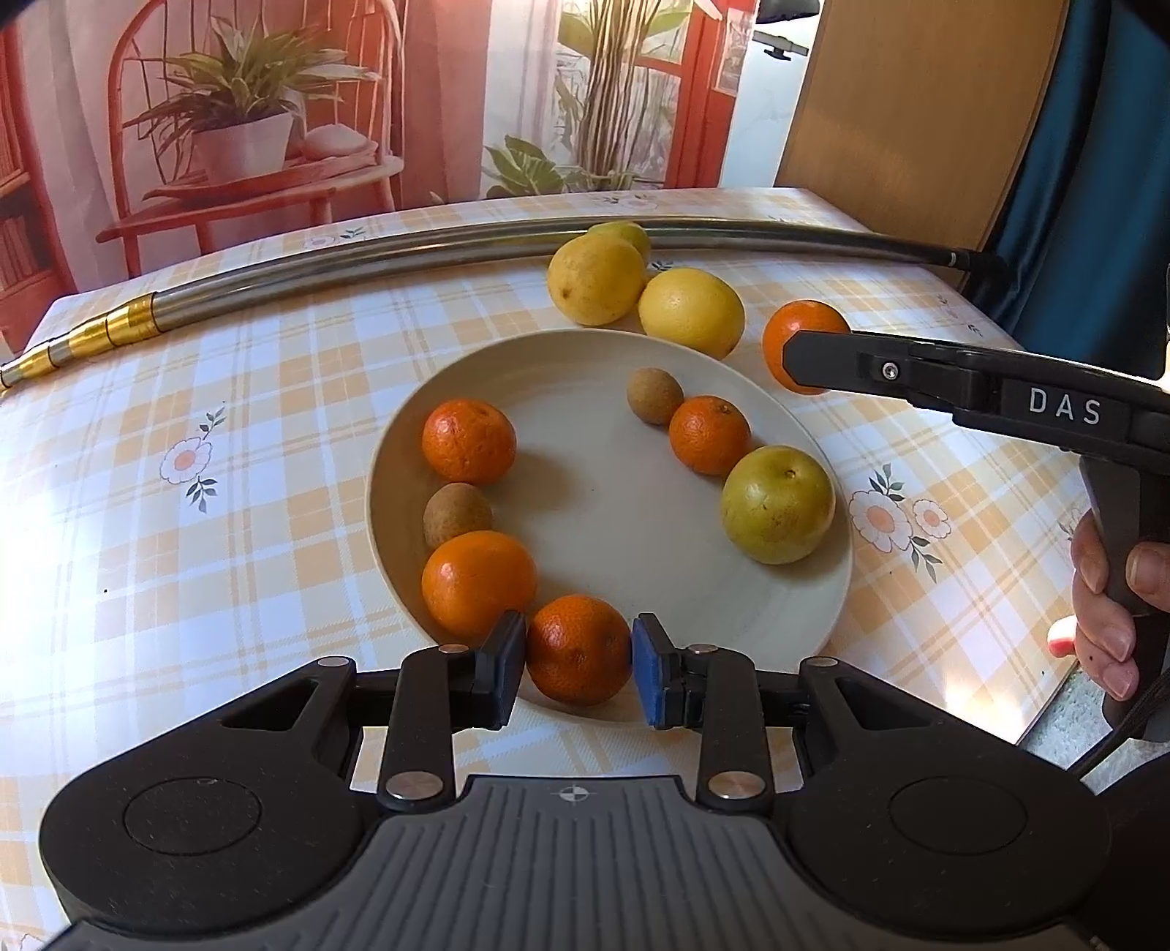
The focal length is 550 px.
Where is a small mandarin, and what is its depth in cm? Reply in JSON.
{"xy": [710, 434], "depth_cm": 23.0}
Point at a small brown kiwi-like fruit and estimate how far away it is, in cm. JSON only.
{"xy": [458, 514], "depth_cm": 19.3}
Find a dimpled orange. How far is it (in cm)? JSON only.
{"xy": [580, 659], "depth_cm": 13.9}
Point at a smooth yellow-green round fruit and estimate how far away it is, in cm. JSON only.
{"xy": [777, 505], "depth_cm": 19.2}
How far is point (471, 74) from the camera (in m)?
0.551
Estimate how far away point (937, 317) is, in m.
0.415
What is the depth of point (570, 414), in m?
0.260
